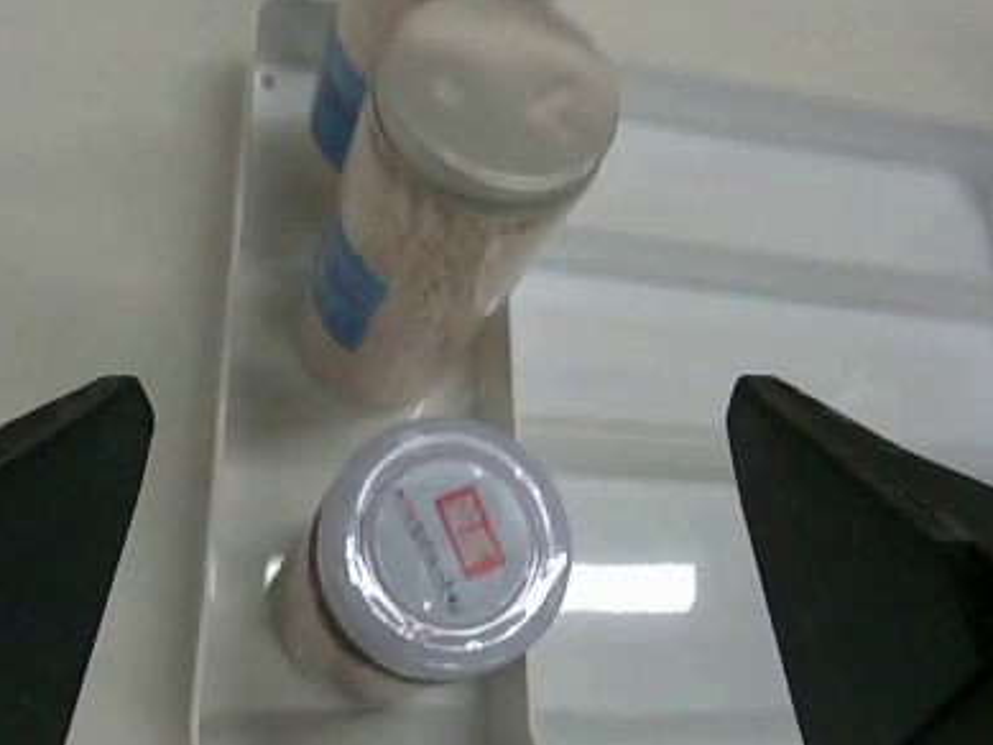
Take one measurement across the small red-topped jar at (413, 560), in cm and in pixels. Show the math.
True span ≈ 5.9 cm
Edge pixels: (321, 501), (536, 639)
Span in the image = √((536 − 321)² + (639 − 501)²) = 255 px
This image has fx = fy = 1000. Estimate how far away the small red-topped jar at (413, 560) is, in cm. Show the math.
Distance = focal length × true span ÷ span in the image = 1000 × 5.9 ÷ 255 = 23.1 cm
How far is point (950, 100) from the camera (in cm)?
50.2
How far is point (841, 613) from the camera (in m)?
0.106
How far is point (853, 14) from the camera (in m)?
0.510
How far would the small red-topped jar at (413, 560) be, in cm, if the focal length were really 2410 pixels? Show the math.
Distance = focal length × true span ÷ span in the image = 2410 × 5.9 ÷ 255 = 55.8 cm
